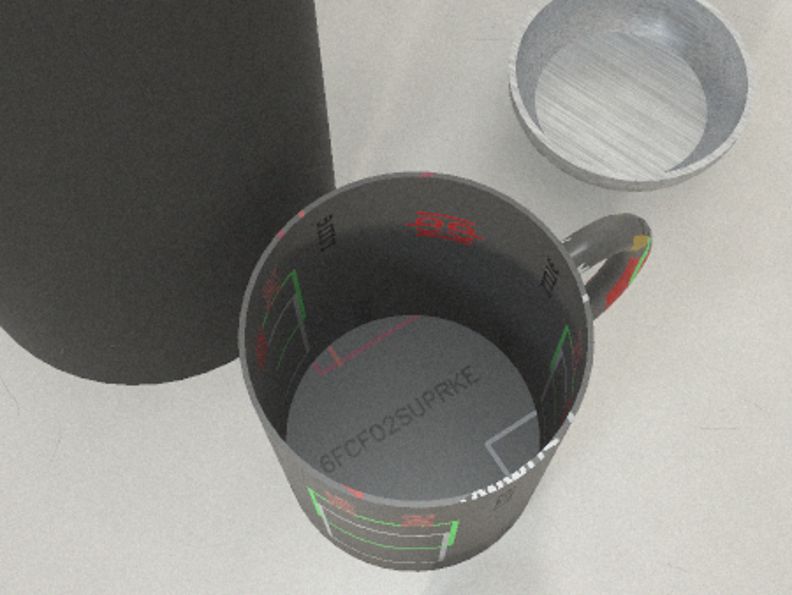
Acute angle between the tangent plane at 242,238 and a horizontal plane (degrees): 90
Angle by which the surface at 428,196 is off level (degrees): 90
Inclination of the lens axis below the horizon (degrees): 68
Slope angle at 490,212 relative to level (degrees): 90
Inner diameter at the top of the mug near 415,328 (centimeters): 8
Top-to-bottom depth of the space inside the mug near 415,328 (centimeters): 10
